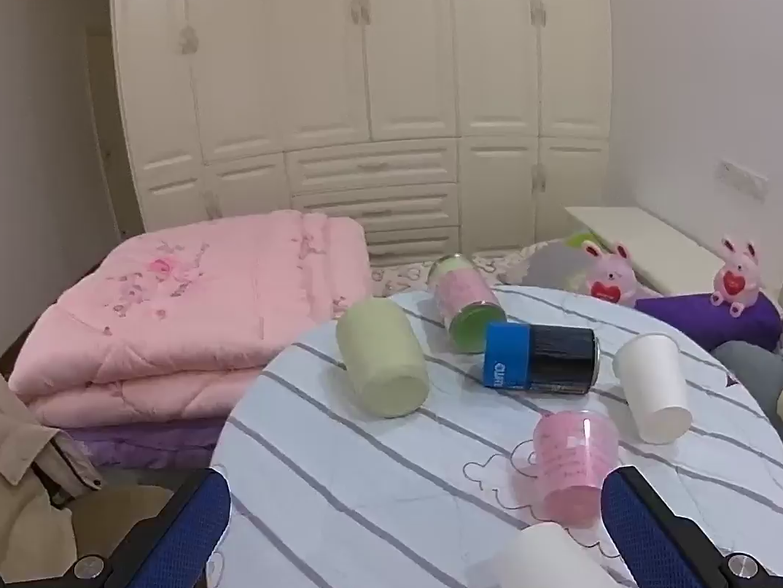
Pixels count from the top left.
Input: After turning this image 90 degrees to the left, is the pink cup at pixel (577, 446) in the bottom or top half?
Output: top
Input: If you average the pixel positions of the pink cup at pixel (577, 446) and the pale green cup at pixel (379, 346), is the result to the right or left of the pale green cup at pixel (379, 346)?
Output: right
